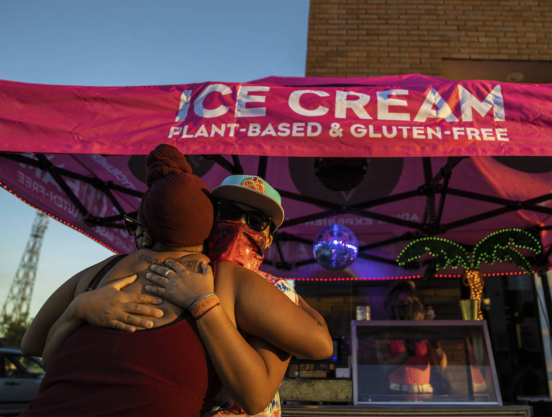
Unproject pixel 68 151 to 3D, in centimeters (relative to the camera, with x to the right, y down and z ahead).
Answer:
(-137, -37, 286)

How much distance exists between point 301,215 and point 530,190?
109 inches

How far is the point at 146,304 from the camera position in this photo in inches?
55.1

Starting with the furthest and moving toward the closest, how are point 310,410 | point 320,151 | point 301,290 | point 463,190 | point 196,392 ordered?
point 301,290, point 463,190, point 310,410, point 320,151, point 196,392

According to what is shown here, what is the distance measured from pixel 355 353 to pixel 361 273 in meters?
2.87

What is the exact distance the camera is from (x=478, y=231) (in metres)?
5.80

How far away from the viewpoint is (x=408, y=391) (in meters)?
3.60

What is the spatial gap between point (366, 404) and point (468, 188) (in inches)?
106

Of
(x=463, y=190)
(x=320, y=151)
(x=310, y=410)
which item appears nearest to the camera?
(x=320, y=151)

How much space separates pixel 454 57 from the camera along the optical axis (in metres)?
7.36

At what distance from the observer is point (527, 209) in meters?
5.11

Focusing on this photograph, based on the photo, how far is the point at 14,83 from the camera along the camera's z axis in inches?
118

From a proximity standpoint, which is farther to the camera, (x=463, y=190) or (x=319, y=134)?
(x=463, y=190)

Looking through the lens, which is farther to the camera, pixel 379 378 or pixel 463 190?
pixel 463 190

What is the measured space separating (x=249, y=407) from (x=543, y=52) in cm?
848

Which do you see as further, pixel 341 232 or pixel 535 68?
pixel 535 68

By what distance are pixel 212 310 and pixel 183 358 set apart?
16 centimetres

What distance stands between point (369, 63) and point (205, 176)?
382 cm

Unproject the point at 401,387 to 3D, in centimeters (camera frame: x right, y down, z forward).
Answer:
(105, 150, 363)

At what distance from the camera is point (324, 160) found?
4.02 meters

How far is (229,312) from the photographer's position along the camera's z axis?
4.72 ft

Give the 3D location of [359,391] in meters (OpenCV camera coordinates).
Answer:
(0.70, 1.54, 3.64)

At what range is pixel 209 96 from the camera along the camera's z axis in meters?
2.99
